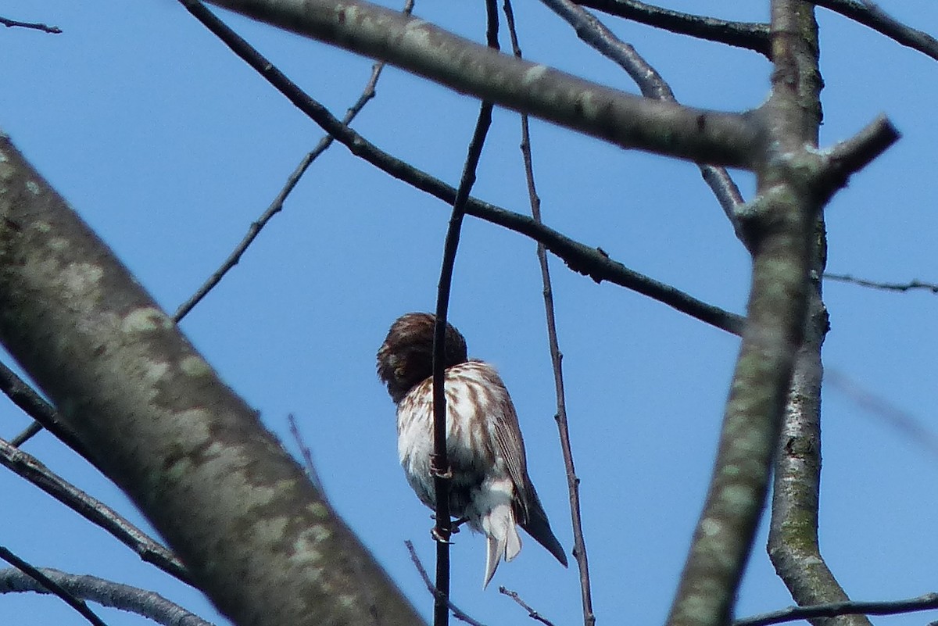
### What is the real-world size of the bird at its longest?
Judging from the image, the bird is about 13.5 centimeters long.

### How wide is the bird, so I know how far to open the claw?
A gripper closing on the bird needs an opening of about 5.6 centimeters.

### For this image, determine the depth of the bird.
The photo places the bird at a depth of 87.0 centimeters.

